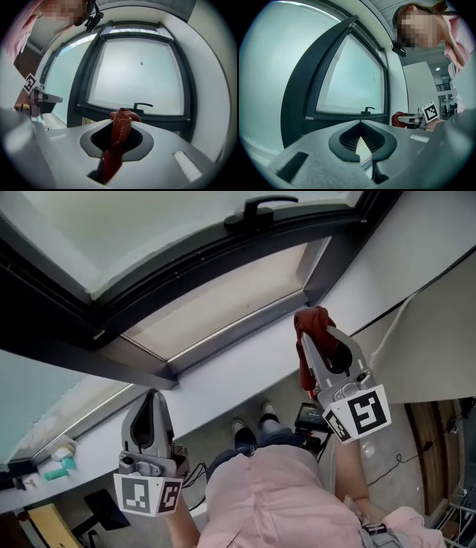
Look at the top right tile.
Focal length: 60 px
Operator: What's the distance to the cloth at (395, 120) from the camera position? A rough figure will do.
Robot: Close to 24 cm.
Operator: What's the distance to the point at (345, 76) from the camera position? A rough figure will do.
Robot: Close to 39 cm.
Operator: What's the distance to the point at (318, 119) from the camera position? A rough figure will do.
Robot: Close to 21 cm.
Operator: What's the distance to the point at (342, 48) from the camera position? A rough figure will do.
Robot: Close to 37 cm.
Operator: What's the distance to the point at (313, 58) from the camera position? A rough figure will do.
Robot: Close to 18 cm.
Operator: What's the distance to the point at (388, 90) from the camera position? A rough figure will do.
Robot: Close to 73 cm.
